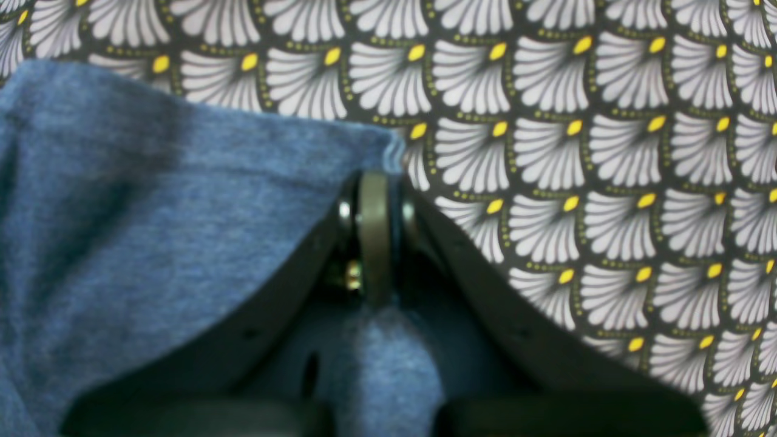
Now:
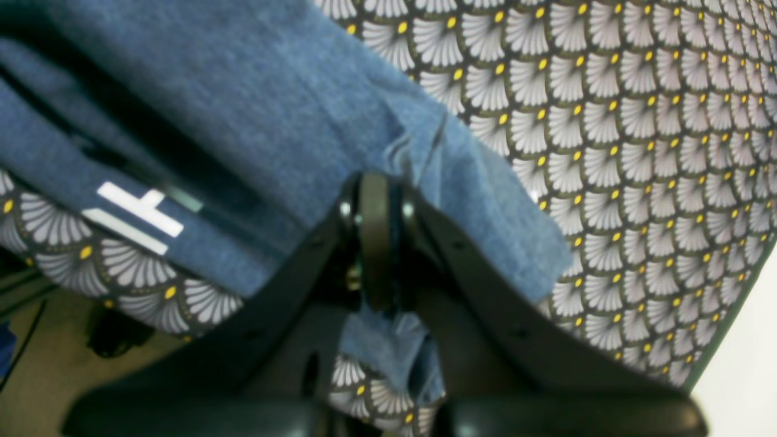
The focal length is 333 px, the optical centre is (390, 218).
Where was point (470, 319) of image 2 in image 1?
on the gripper
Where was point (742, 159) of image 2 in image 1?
out of view
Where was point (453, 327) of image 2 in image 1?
on the gripper
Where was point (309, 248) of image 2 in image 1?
on the gripper
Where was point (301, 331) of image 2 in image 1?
on the gripper
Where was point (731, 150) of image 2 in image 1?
out of view
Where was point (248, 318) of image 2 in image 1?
on the gripper
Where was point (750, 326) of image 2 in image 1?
out of view
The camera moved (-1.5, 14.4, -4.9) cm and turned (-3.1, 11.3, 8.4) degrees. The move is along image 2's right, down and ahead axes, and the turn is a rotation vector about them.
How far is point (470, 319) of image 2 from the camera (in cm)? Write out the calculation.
Same point in image 1: it moves with the camera, so can't triangulate
Estimated depth ≈ 6.5 cm
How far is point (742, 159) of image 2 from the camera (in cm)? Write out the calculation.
Same point in image 1: out of view, so can't triangulate
Estimated depth ≈ 25.1 cm
